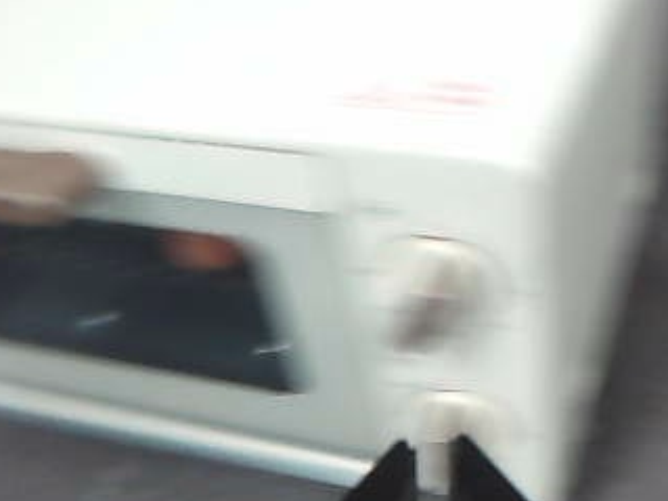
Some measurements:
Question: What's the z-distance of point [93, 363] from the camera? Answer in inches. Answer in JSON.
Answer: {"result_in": 17.1}

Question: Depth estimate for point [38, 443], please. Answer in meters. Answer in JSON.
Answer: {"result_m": 0.481}

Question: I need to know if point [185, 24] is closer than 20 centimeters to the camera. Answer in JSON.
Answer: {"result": false}

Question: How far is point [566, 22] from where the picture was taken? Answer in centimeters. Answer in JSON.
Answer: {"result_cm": 28.7}

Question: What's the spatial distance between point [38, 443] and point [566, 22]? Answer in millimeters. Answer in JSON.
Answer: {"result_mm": 334}

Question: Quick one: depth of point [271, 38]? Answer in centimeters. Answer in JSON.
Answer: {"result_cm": 31.0}

